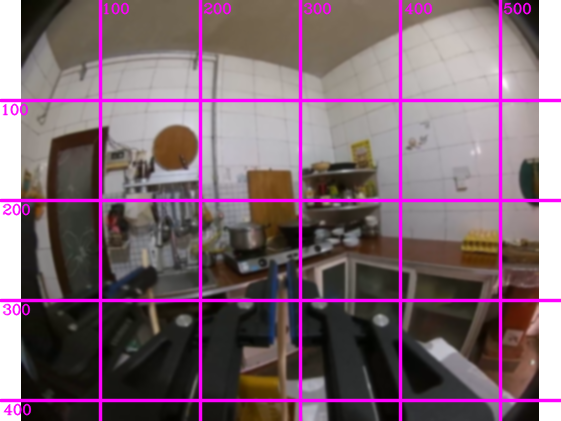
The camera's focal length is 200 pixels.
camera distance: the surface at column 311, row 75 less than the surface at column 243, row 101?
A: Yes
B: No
B
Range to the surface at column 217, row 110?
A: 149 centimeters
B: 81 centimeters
A
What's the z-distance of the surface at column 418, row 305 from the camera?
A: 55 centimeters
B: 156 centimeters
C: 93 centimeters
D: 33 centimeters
C
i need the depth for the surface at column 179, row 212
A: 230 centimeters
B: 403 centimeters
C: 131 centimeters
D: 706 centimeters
C
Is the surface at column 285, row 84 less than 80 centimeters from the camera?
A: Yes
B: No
B
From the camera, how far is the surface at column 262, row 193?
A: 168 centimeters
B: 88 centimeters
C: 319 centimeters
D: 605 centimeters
A
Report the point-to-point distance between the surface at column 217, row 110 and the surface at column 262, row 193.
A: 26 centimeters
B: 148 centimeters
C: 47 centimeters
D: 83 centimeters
D
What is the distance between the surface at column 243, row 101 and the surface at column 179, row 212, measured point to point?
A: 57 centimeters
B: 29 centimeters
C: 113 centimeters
C
